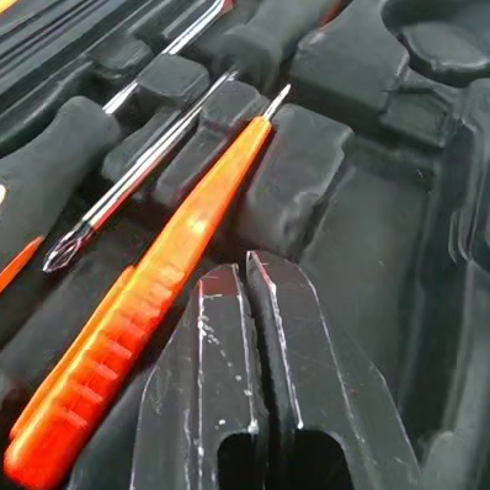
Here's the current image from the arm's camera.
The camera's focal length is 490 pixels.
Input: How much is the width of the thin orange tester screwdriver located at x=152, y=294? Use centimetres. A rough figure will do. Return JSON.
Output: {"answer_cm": 1}
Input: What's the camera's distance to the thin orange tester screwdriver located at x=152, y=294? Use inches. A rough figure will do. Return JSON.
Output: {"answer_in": 4}
